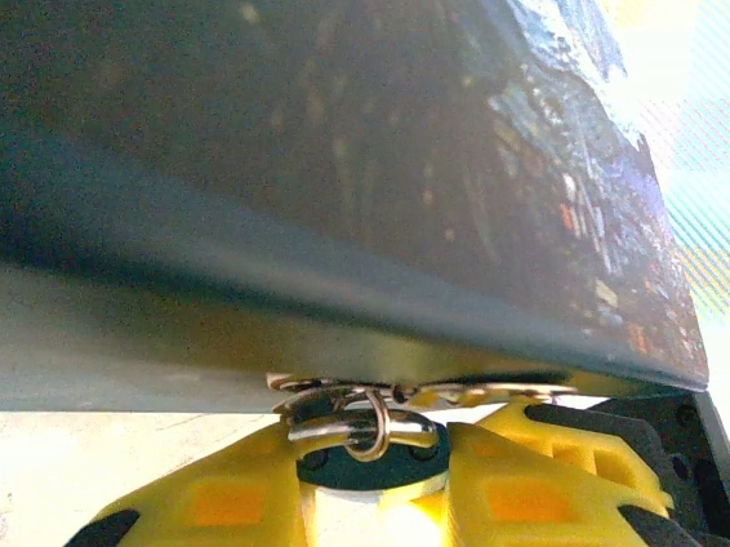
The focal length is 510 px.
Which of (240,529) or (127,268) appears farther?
(240,529)

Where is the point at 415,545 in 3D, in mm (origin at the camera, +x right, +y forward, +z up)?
(11, 113, -60)

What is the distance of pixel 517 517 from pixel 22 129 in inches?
2.76

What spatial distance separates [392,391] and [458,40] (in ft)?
0.193

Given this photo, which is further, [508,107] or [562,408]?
[562,408]

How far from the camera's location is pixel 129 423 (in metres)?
0.152

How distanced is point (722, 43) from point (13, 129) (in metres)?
0.744

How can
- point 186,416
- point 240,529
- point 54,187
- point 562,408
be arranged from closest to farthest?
point 54,187 → point 240,529 → point 562,408 → point 186,416

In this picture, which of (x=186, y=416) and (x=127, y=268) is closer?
(x=127, y=268)

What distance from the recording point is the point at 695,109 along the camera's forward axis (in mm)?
591

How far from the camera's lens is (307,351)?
63 millimetres

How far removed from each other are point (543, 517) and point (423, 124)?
0.055 m

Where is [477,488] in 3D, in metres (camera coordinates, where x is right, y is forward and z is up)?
(0.015, 0.068, -0.029)

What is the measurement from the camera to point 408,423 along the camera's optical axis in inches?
3.50

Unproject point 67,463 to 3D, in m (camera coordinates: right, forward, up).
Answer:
(-0.081, 0.139, -0.052)

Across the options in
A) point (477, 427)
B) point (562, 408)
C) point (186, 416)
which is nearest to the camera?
point (477, 427)

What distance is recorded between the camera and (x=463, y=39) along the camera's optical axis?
7.1cm

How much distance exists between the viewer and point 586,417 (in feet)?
0.428

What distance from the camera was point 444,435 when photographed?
85mm

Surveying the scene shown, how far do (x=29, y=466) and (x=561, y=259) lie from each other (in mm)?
138

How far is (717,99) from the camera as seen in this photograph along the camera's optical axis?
1.899 ft

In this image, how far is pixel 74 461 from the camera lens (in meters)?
0.141
